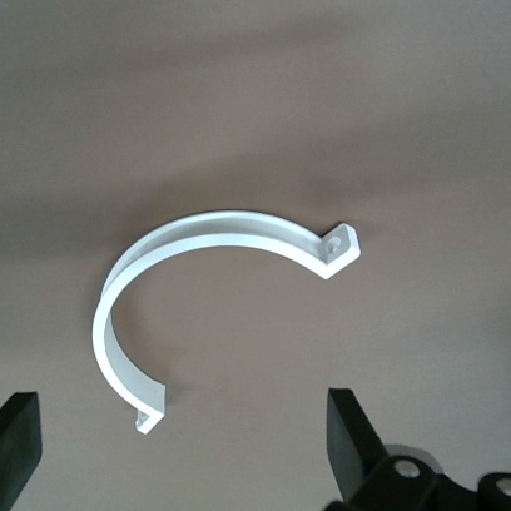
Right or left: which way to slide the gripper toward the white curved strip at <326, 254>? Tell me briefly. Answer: Going by the photo, right.
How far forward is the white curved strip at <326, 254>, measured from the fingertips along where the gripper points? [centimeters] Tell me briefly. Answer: Around 10.5 centimeters to go.
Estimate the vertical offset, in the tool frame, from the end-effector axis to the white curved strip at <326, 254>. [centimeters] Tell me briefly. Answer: Estimate: 3.2 centimeters up.
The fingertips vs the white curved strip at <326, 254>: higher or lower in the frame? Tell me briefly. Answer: The fingertips are lower in the frame.
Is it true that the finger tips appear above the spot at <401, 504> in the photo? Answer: Yes.
